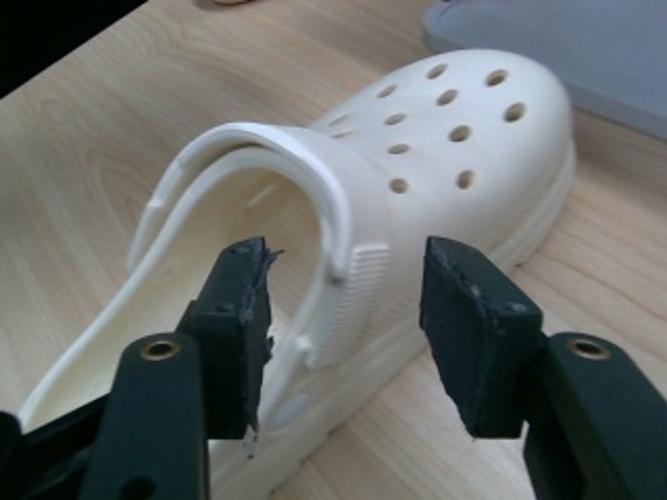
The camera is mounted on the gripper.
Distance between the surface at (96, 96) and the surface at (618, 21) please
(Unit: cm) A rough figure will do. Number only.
36
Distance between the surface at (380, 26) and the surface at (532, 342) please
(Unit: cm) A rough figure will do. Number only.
30
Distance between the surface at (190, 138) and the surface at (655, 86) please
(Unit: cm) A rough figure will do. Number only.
26
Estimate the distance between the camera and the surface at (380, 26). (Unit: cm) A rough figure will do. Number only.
32
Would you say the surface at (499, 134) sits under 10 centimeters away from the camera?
Nope.
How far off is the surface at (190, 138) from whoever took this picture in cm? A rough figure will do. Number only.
30
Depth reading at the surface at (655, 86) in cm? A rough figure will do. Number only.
23
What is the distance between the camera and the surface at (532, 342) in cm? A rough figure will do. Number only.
7
